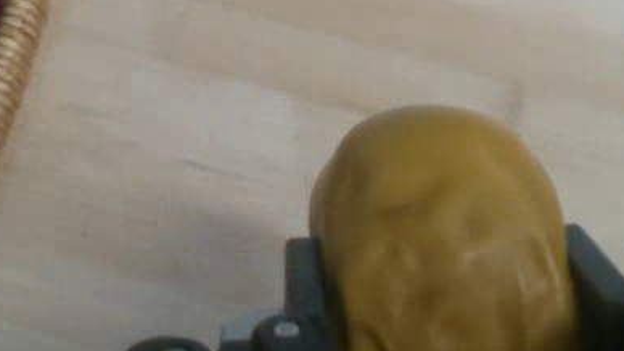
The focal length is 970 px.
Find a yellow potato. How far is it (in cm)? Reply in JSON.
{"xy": [438, 219], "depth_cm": 16.1}
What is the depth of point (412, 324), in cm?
15.5
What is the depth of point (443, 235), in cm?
15.9
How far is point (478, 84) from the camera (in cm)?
33.3
